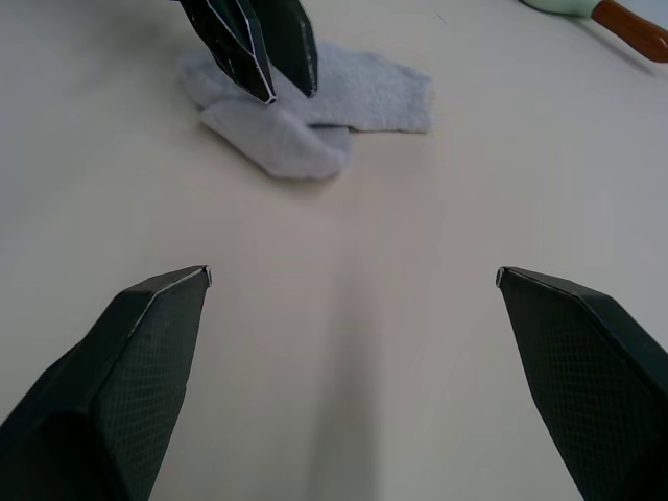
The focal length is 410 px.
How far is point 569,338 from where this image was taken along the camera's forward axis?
73 millimetres

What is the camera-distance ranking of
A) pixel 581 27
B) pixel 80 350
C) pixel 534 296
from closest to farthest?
pixel 80 350
pixel 534 296
pixel 581 27

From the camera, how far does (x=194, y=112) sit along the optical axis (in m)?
0.207

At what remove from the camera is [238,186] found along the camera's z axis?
0.601 ft

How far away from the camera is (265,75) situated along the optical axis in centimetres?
17.4

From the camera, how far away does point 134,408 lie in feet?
0.204

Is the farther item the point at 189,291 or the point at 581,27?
the point at 581,27

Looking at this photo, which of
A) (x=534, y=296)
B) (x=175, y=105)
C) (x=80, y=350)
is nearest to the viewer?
(x=80, y=350)

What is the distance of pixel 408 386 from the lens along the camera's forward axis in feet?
0.460

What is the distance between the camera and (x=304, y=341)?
0.144 meters

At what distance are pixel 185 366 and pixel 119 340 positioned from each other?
2.4 centimetres

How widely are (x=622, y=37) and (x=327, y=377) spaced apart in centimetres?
58.1

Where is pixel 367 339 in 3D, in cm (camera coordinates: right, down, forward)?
(1.2, 3.4, 15.0)

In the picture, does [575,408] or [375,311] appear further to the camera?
[375,311]

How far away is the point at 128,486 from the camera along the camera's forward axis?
61 millimetres

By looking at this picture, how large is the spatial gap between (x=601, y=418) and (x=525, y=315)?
0.028 m

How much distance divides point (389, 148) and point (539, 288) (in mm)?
160

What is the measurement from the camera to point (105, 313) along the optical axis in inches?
2.68

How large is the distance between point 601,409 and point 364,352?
8.9 centimetres

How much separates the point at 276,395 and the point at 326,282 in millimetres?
49

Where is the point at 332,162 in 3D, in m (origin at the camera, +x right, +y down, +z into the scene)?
(-0.001, -0.041, 0.200)

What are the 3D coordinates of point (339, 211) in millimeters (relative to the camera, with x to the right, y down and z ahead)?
(2, -17, 188)

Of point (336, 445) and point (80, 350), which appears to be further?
point (336, 445)
